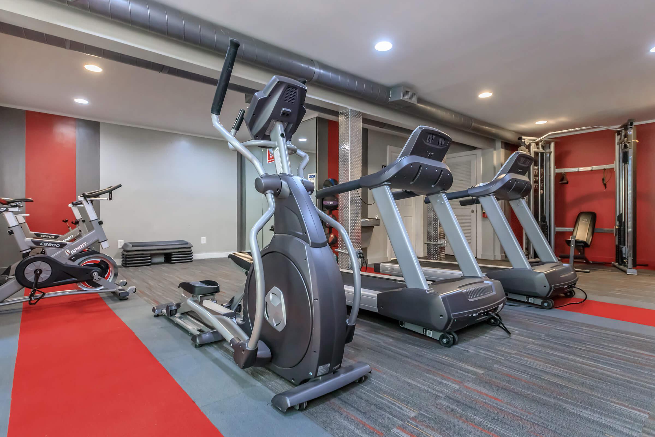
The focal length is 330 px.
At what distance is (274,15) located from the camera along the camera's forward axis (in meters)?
2.86

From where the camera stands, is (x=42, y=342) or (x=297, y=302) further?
(x=42, y=342)

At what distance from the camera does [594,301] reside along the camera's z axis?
334 cm

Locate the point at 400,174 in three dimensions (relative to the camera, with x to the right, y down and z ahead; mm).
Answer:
(501, -304, 2248)

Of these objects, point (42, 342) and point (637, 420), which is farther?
point (42, 342)

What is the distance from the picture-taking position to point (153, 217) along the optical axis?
6.14 meters

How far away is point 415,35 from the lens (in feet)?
10.5

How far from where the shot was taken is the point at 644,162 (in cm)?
583

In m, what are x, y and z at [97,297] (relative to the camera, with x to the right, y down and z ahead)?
(-2.49, 0.85, 3.53)

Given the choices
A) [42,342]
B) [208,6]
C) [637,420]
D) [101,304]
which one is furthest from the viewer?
[101,304]

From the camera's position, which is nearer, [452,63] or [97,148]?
[452,63]

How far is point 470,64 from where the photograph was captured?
378 centimetres

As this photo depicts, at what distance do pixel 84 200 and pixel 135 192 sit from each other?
8.64 feet

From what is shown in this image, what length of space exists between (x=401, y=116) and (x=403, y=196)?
2.73 m

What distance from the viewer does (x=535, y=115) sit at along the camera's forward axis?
18.4ft

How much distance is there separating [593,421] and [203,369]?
1.83m

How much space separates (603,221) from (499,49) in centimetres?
486

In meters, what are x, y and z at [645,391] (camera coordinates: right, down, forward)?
(1.54, 0.84, 1.58)

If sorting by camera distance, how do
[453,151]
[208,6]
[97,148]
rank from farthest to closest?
[453,151], [97,148], [208,6]

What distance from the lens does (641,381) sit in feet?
5.51

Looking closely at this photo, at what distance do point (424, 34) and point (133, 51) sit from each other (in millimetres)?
2678

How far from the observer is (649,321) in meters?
2.71

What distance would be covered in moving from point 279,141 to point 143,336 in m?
1.73
